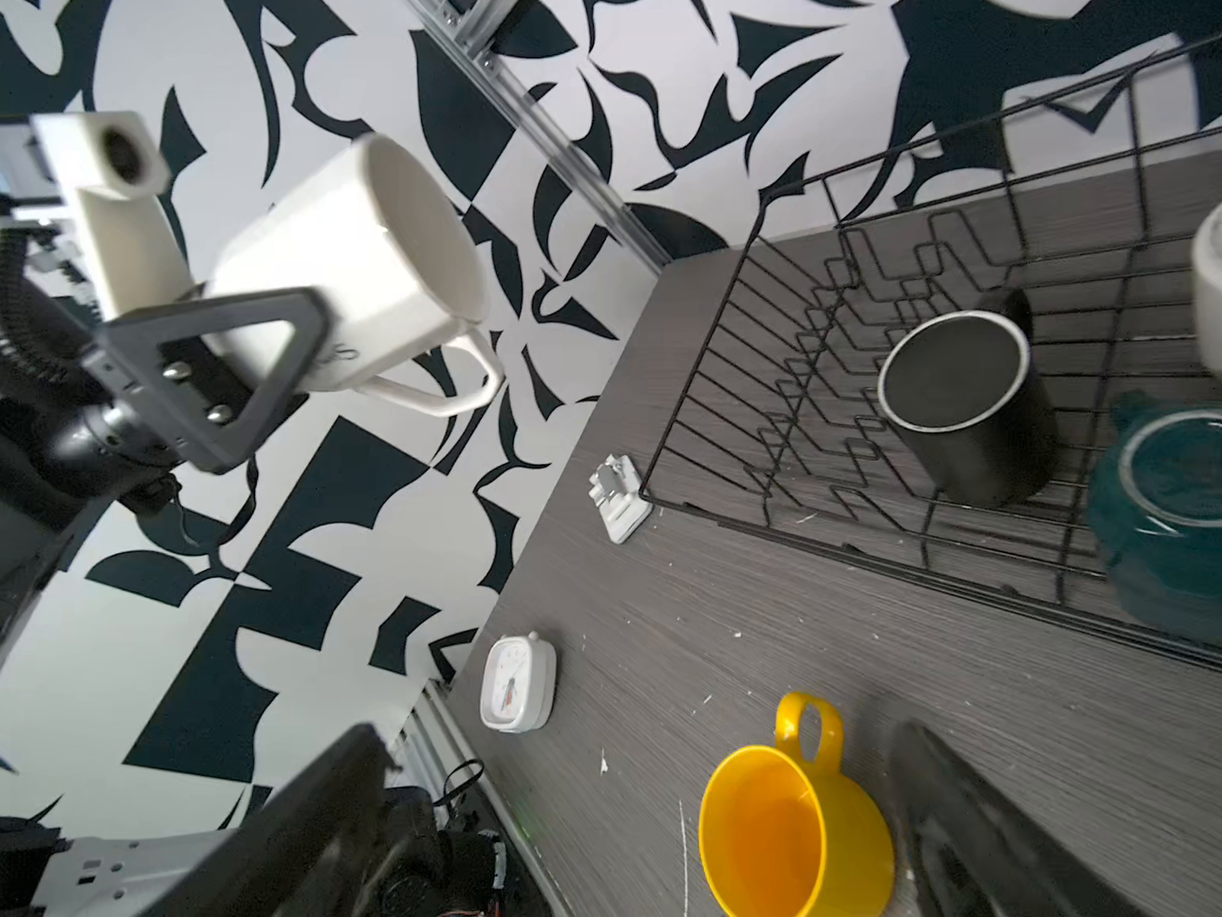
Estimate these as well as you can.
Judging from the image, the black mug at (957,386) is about 12 centimeters long.
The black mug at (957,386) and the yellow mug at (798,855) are 30 centimeters apart.
